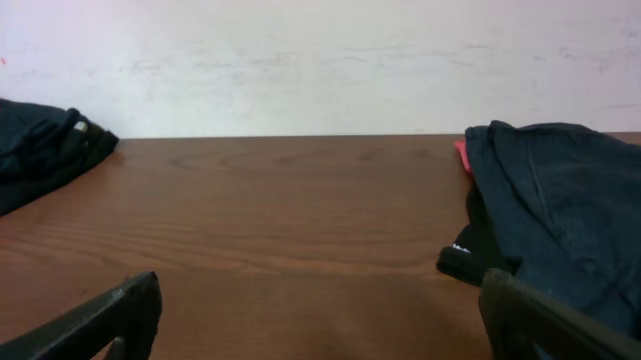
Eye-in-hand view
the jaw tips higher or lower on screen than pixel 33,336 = higher
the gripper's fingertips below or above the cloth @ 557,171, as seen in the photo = below
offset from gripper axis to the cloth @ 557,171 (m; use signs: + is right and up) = [0.29, -0.08]
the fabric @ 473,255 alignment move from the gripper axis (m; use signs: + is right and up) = [0.15, -0.13]
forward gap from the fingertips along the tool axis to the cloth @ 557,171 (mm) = 289
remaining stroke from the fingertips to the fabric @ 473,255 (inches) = 7
